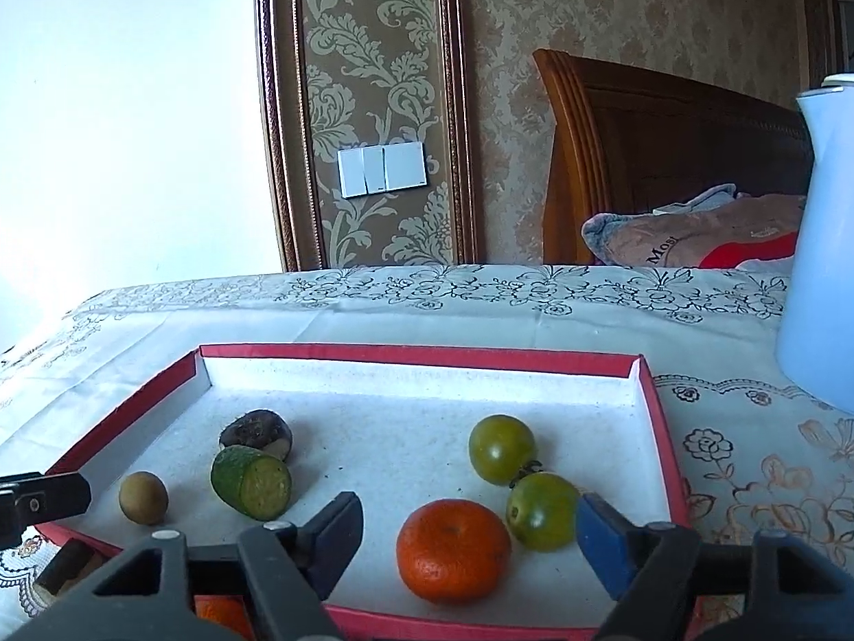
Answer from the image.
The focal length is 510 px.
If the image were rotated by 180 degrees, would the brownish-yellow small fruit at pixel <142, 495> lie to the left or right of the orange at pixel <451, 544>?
Right.
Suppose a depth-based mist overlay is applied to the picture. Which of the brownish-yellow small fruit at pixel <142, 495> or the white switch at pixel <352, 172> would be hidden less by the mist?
The brownish-yellow small fruit.
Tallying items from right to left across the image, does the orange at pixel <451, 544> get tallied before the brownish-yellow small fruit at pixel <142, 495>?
Yes.
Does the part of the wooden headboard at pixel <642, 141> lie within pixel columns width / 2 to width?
Yes.
